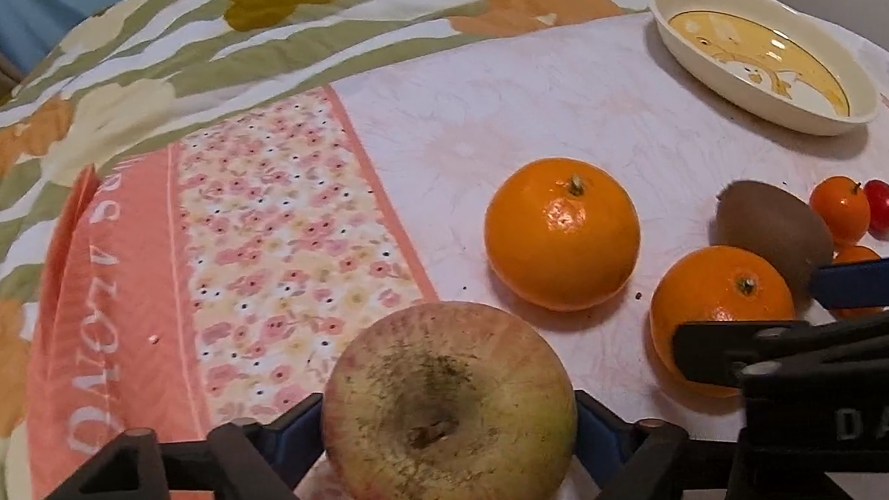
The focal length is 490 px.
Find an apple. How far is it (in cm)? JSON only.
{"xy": [450, 404], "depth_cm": 11.6}
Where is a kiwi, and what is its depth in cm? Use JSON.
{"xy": [764, 220], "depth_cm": 17.7}
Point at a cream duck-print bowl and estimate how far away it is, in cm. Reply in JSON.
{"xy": [760, 53], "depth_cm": 29.6}
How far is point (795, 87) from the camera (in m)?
0.27
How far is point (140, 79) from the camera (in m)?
0.64
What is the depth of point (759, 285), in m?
0.15
